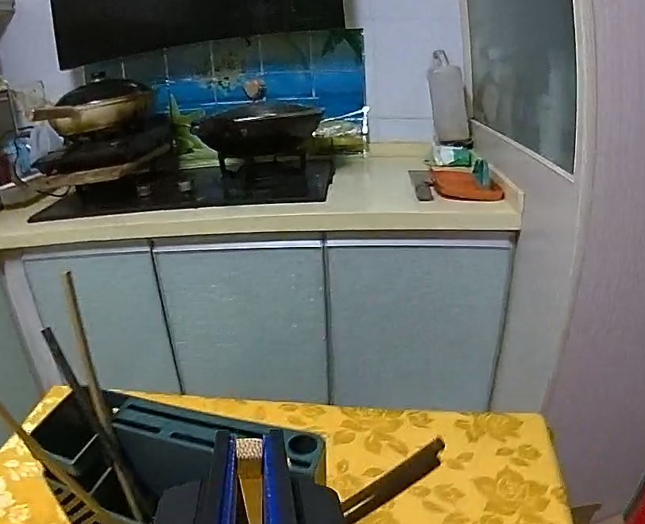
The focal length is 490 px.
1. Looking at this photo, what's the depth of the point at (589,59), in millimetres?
543 millimetres.
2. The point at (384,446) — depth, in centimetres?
50.4 centimetres.
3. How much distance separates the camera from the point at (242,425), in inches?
12.1 inches.
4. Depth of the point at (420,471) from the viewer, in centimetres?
20.8 centimetres.
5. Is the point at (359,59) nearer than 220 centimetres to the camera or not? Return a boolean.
True
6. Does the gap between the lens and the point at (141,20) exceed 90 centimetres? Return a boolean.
True
